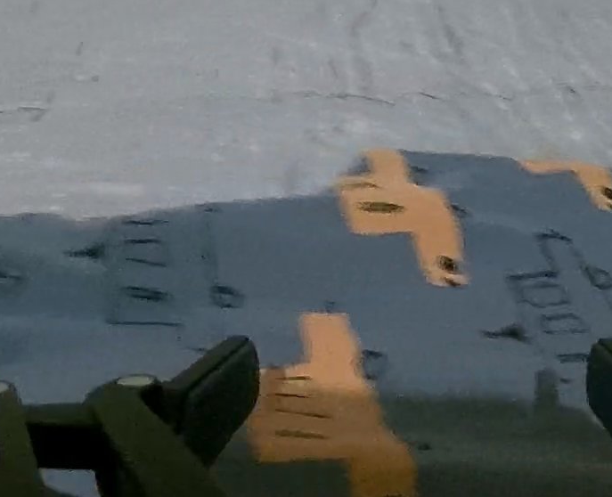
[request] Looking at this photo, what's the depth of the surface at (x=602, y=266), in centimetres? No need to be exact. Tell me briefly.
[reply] Along the camera's viewing axis, the surface at (x=602, y=266) is 25 centimetres out.
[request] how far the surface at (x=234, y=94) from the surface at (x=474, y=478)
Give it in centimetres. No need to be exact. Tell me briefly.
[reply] Straight-line distance, the surface at (x=234, y=94) to the surface at (x=474, y=478): 27 centimetres.
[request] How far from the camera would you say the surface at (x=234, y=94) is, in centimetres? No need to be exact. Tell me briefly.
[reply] Seen from the camera, the surface at (x=234, y=94) lies at a depth of 38 centimetres.
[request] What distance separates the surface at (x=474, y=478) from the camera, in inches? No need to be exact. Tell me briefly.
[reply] From the lens, the surface at (x=474, y=478) is about 7 inches away.
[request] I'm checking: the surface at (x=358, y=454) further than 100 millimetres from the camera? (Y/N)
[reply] Y
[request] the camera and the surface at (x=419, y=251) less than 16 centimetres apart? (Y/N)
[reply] N
